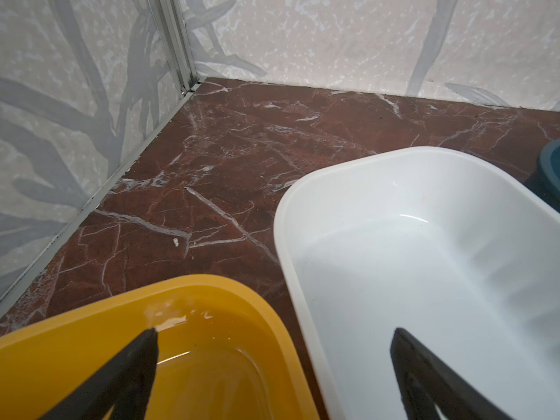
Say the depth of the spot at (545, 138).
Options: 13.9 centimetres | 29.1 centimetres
29.1 centimetres
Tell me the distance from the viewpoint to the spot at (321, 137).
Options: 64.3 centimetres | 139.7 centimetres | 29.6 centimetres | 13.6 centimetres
29.6 centimetres
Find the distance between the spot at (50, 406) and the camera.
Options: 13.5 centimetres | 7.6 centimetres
13.5 centimetres
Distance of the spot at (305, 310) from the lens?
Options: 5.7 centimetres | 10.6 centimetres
10.6 centimetres
